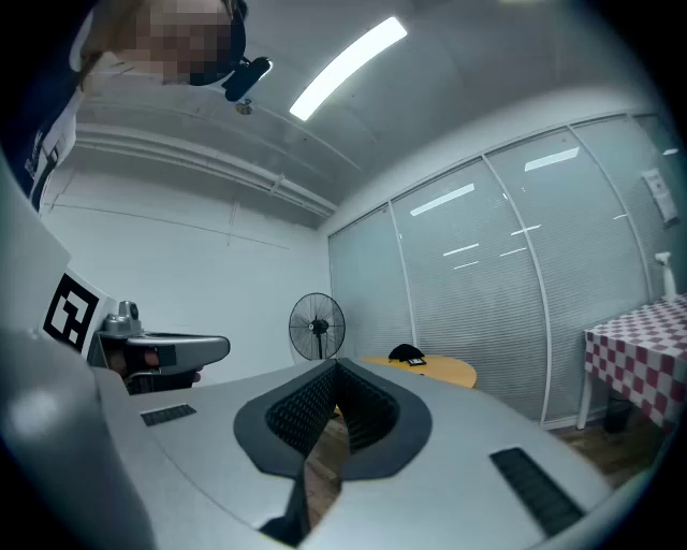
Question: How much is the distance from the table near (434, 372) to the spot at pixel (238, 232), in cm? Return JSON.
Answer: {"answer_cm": 226.1}

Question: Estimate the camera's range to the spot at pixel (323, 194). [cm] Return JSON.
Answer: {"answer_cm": 266.4}

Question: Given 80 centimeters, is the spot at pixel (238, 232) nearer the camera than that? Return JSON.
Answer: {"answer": false}

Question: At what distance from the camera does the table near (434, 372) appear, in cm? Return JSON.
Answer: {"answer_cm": 74.6}

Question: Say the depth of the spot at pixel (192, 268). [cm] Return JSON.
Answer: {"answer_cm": 128.3}

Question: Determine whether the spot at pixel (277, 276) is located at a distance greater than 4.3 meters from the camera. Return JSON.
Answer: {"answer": false}

